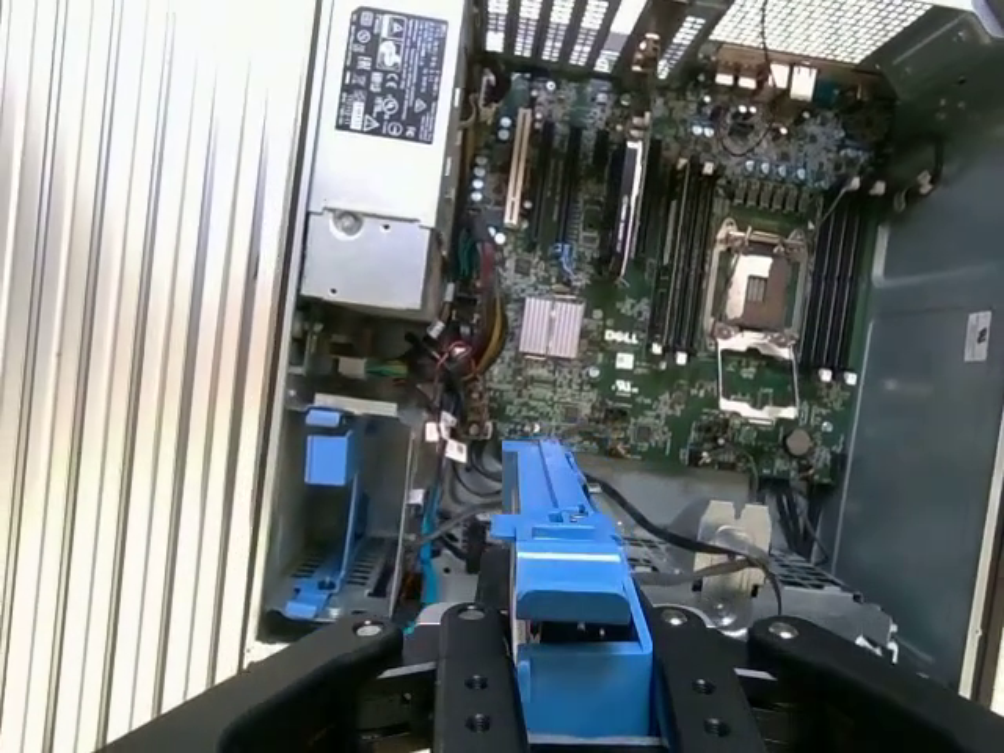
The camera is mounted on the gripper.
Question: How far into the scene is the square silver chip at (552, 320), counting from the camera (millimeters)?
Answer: 471 millimeters

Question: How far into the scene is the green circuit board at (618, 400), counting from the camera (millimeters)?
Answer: 483 millimeters

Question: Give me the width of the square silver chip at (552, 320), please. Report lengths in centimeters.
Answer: 4.4 centimeters

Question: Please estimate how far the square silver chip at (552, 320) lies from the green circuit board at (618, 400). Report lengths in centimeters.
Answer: 8.1 centimeters

